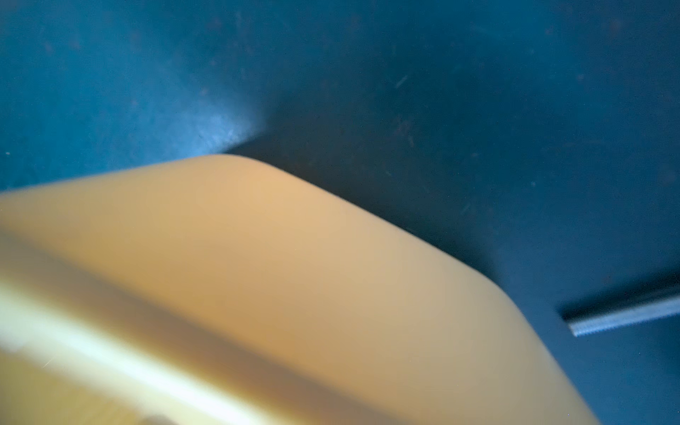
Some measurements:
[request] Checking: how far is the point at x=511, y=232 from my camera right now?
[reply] 0.076 m.
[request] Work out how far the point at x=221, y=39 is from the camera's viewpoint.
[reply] 0.071 m.
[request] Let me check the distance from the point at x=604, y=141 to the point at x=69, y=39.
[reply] 0.165 m.
